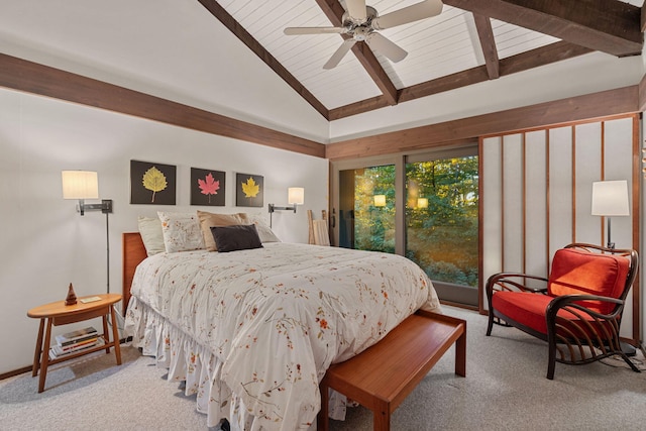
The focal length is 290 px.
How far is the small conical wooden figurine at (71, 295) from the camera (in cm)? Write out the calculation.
Endpoints: (70, 283), (71, 305)
True size ≈ 17.3 cm
Size in the image = √((71 − 70)² + (305 − 283)²) = 22 px
Distance from the camera = focal length × true size ÷ size in the image = 290 × 17.3 ÷ 22 = 228.0 cm
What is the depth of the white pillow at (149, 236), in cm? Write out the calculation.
Endpoints: (145, 216), (151, 256)
True size ≈ 39.0 cm
Size in the image = √((151 − 145)² + (256 − 216)²) = 40 px
Distance from the camera = focal length × true size ÷ size in the image = 290 × 39.0 ÷ 40 = 282.8 cm
